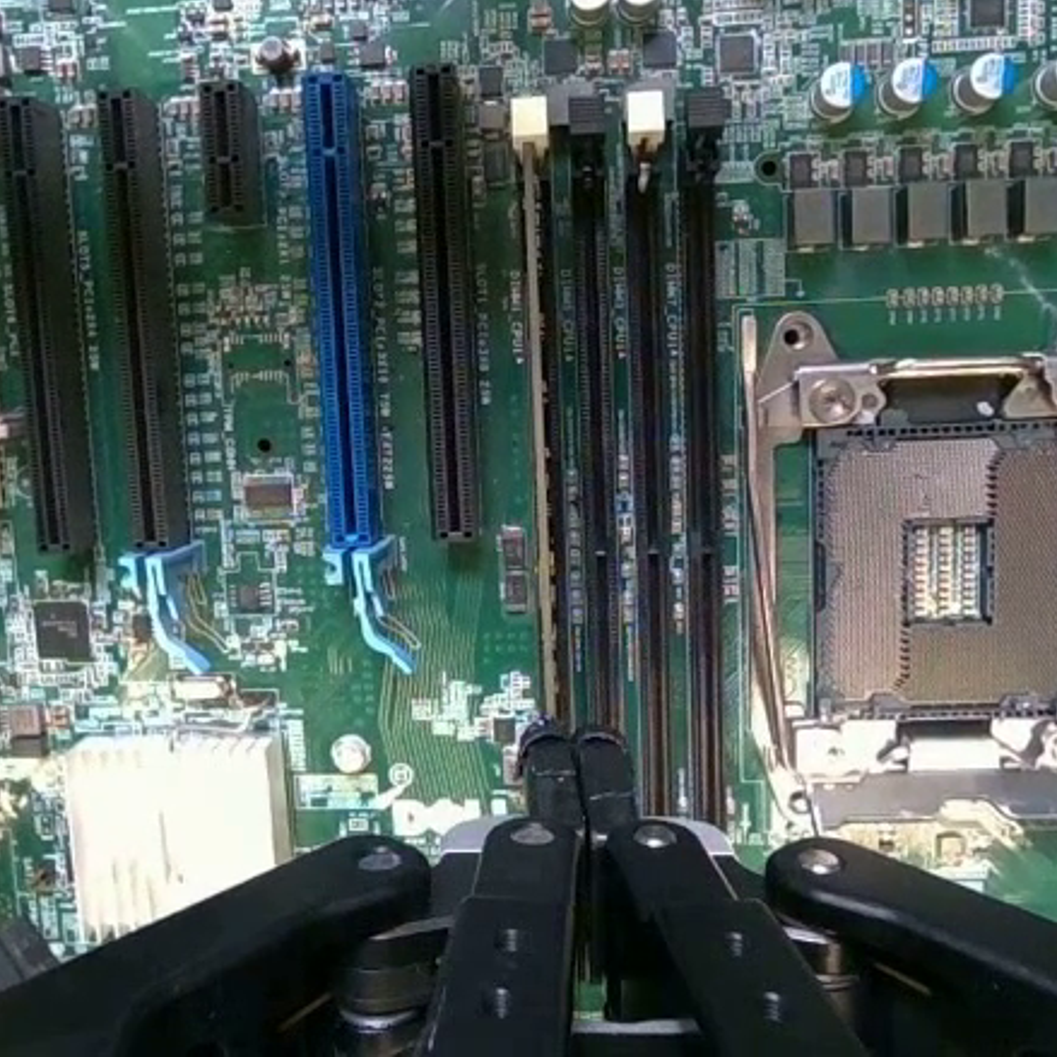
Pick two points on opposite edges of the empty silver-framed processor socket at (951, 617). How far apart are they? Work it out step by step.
Actual size: about 8.1 cm
Edge pixels: (946, 360), (954, 771)
Size in pixels = sqrt((954 - 946)^2 + (771 - 360)^2) = 411 px
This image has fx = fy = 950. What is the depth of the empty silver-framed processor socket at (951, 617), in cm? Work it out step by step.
Distance from the camera = focal length * actual size / size in pixels = 950 * 8.1 / 411 = 18.7 cm
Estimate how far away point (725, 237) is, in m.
0.183
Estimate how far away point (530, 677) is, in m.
0.195
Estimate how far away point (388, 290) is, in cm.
18.9
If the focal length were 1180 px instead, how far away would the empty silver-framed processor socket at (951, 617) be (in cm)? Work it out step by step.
Distance from the camera = focal length * actual size / size in pixels = 1180 * 8.1 / 411 = 23.3 cm
